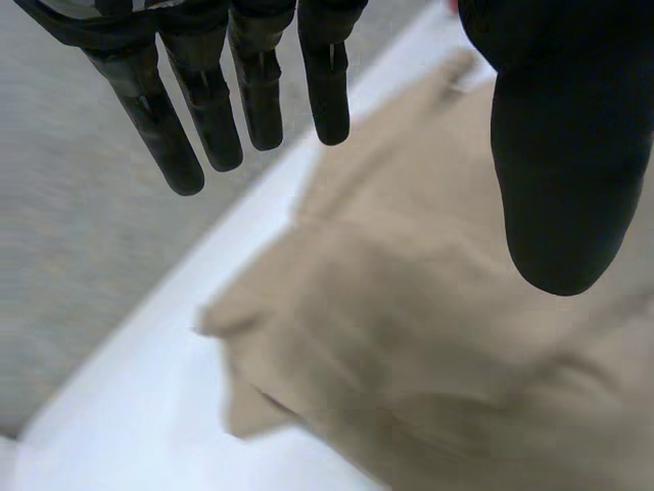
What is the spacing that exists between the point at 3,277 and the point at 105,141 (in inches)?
10.32

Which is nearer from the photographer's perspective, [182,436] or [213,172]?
[182,436]

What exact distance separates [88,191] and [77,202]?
0.078 ft

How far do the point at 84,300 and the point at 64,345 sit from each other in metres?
0.082

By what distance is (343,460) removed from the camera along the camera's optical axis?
243 millimetres

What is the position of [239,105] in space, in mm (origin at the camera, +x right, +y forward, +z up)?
(-166, 751, 269)

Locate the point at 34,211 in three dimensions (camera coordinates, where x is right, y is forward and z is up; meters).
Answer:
(-0.458, 0.619, 0.059)

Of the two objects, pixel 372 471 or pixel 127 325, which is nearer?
pixel 372 471

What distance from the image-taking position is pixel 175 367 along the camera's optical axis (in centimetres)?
45.1

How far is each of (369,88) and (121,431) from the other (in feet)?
2.144

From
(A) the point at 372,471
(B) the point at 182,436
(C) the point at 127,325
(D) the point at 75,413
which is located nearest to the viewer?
(A) the point at 372,471

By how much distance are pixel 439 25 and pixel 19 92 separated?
0.705 meters

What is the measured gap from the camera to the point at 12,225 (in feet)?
1.997

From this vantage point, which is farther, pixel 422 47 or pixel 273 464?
pixel 422 47

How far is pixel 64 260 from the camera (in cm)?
65.2

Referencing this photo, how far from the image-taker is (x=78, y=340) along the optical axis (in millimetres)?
681

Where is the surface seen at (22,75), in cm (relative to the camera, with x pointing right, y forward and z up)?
(-44.8, 58.5, 25.6)

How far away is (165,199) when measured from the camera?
2.347ft

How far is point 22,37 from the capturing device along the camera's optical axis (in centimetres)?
57.8

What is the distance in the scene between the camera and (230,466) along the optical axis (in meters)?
0.295

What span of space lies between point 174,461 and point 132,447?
8.8 cm

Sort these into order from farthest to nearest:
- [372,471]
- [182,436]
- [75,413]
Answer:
[75,413] → [182,436] → [372,471]

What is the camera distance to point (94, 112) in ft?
2.092
